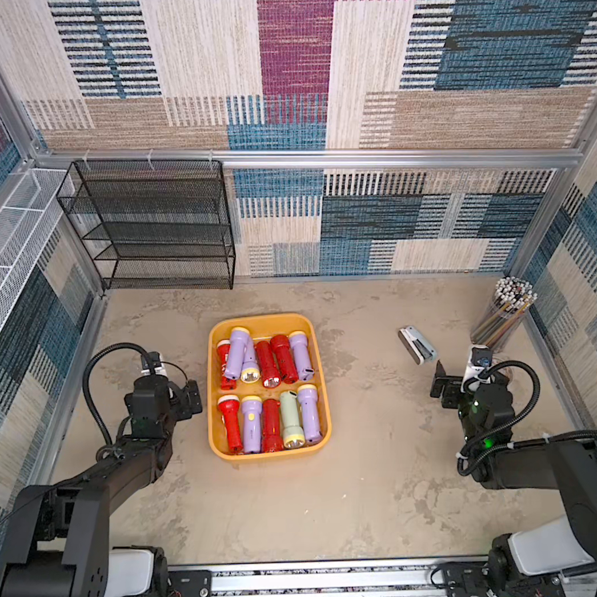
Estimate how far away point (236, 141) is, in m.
0.943
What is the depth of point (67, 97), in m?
0.865
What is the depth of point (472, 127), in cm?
92.9
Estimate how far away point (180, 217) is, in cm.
110.9
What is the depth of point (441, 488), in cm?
86.4
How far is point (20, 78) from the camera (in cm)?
83.6
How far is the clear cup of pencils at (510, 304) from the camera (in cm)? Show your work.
True size ≈ 12.2 cm
Opposite edges: (497, 329), (522, 278)
Apparent size = √((522 - 497)² + (329 - 278)²) = 57 px
Focal length ≈ 430 px
Distance = focal length · true size / apparent size = 430 · 12.2 / 57 = 92.0 cm
